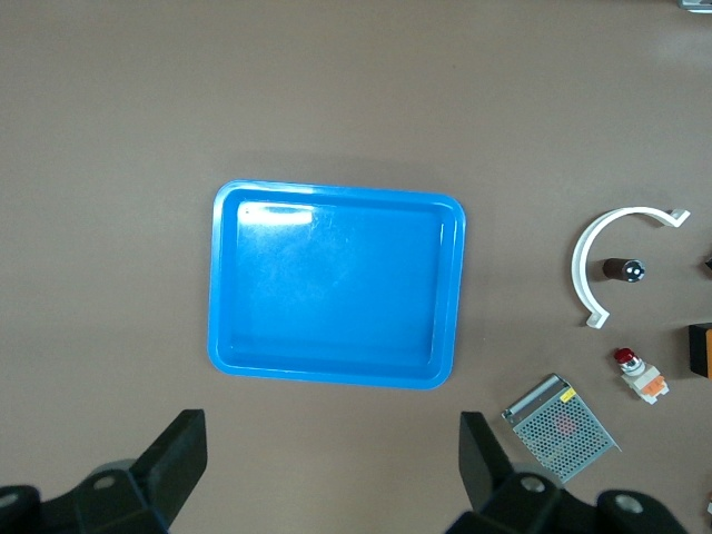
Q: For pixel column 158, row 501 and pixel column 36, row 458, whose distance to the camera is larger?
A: I'd go with pixel column 36, row 458.
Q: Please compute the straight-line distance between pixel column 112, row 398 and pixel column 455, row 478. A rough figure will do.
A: The distance is about 516 millimeters.
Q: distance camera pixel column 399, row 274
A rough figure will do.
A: Estimated at 606 millimeters.
